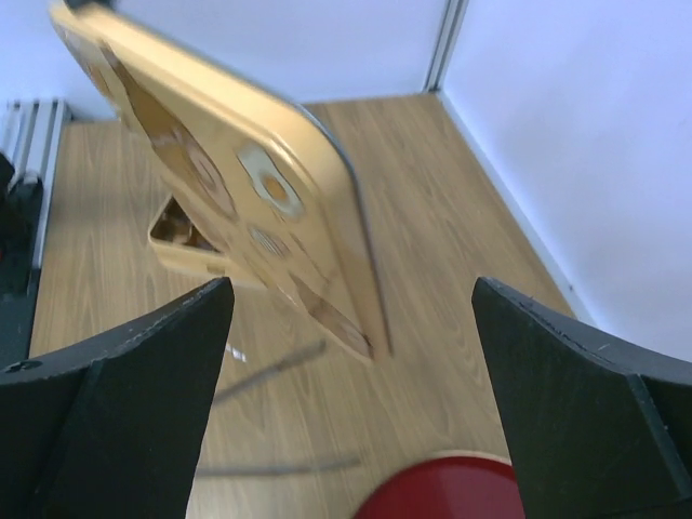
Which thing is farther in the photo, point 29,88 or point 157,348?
point 29,88

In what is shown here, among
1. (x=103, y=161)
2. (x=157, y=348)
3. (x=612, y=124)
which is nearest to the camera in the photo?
(x=157, y=348)

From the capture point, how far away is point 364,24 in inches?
30.80

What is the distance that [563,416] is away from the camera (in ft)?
0.296

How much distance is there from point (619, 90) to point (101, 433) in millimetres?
617

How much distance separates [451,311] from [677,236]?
27.7 cm

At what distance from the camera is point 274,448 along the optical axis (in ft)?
1.517

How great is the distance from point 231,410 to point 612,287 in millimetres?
516

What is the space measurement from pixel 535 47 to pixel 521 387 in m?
0.657

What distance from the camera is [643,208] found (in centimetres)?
50.5

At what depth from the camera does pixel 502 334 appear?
4.82 inches

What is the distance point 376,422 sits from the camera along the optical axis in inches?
19.36

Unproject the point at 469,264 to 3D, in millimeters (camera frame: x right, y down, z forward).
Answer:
(182, 3, 646)

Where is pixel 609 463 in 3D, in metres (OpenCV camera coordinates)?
(0.046, 0.036, 0.075)

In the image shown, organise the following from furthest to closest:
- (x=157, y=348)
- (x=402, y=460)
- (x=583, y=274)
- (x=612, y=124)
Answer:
(x=583, y=274) → (x=612, y=124) → (x=402, y=460) → (x=157, y=348)

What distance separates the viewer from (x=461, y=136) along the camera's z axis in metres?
0.832

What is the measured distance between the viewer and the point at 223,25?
0.714m

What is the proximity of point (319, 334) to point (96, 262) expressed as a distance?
323 millimetres

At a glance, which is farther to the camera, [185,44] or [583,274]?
[185,44]

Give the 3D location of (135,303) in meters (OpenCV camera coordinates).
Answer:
(-0.279, 0.053, 0.545)

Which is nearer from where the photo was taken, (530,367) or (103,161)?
(530,367)

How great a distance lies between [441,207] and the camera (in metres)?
0.711

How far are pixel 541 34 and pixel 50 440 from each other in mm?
723
